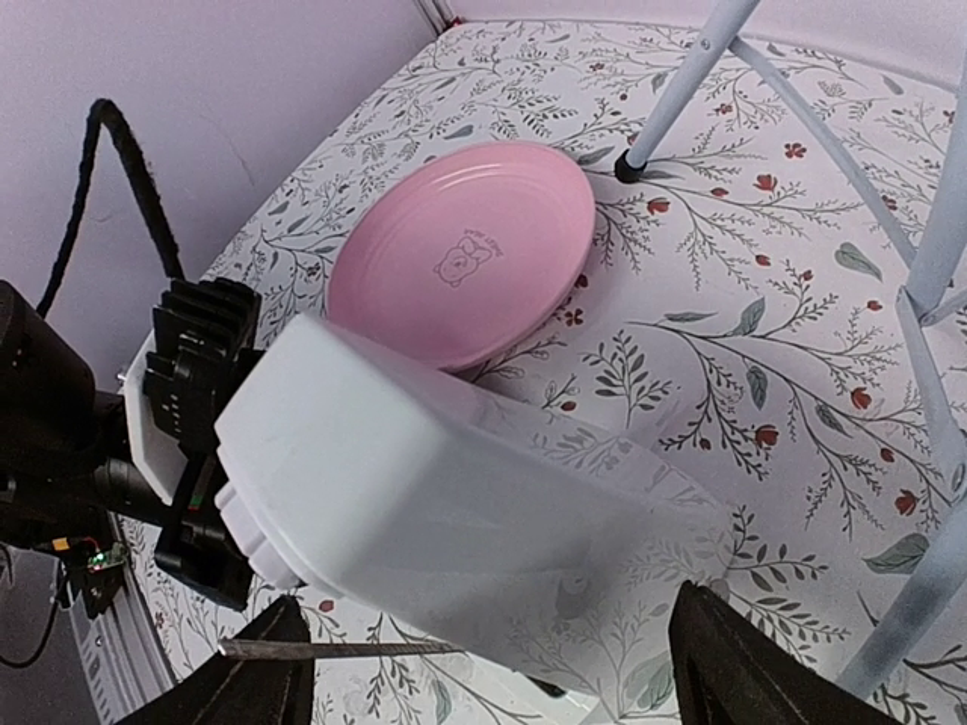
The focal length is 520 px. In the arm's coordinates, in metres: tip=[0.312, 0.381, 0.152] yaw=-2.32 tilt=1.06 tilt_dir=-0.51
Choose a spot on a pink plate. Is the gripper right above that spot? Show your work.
Pink plate: pixel (461, 260)
Where the gripper would land: (492, 623)
Offset right in the image ≈ -0.075 m
Offset up in the image ≈ 0.242 m
Image right, in the arm's axes = (cos(yaw), sin(yaw)) = (cos(-2.32), sin(-2.32)) = (-0.681, -0.732)
Image up, in the arm's axes = (-sin(yaw), cos(yaw)) = (0.732, -0.681)
Move = offset right * image right + offset up * image up = -0.075 * (-0.681, -0.732) + 0.242 * (0.732, -0.681) = (0.228, -0.110) m
Target = tip + move = (0.312, 0.381) + (0.228, -0.110) = (0.540, 0.271) m
Distance to move = sqrt(0.228^2 + (-0.110)^2) = 0.253 m
Lined up (within 0.02 m)? 0.253 >= 0.02, so no
